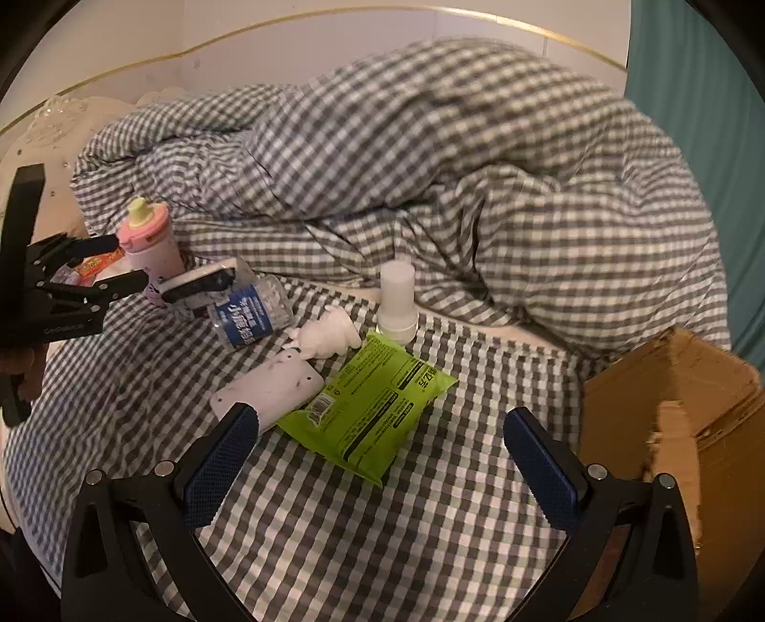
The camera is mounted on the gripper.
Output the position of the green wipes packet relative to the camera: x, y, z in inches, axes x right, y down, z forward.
(-0.5, 2.7, 9.6)

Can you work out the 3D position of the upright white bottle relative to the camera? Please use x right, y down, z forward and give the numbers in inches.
(0.5, -0.7, 11.2)

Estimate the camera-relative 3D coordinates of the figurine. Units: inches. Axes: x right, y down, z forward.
(-2.1, 0.6, 11.7)

